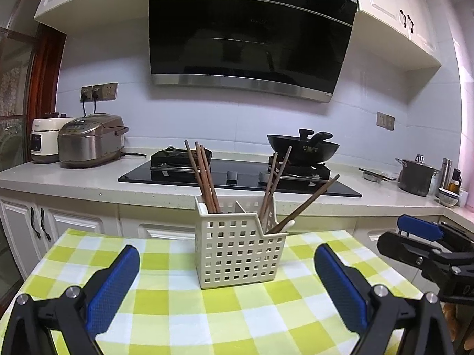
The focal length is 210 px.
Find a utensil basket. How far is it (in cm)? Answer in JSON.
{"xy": [234, 252], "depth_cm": 32.2}
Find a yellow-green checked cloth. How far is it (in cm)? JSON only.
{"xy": [266, 345], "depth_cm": 22.9}
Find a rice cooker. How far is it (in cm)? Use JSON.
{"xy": [49, 125], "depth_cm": 71.0}
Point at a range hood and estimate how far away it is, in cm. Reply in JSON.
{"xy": [253, 25], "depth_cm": 69.4}
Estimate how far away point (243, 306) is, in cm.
30.5
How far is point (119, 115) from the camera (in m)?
1.008
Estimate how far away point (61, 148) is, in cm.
66.2
